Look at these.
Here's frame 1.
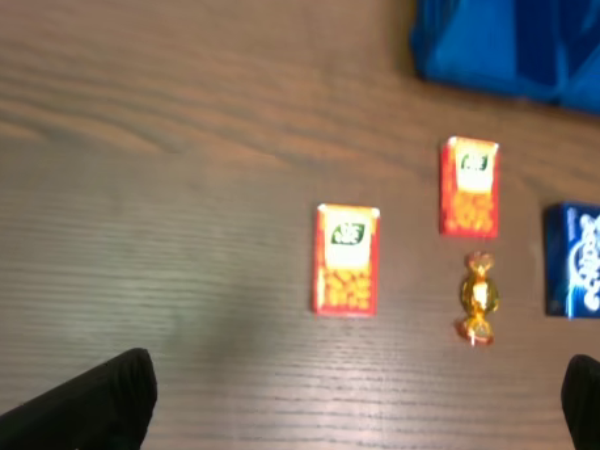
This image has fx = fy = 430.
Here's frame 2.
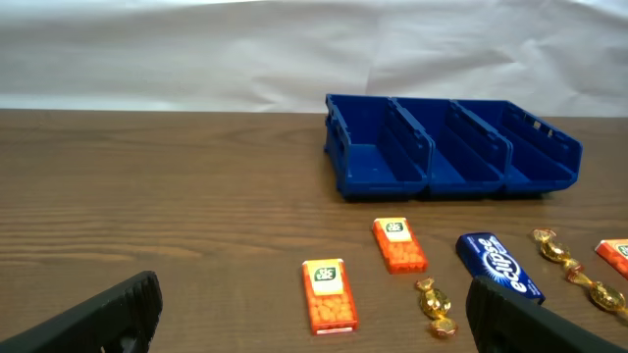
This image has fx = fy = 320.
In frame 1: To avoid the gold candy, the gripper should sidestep left.
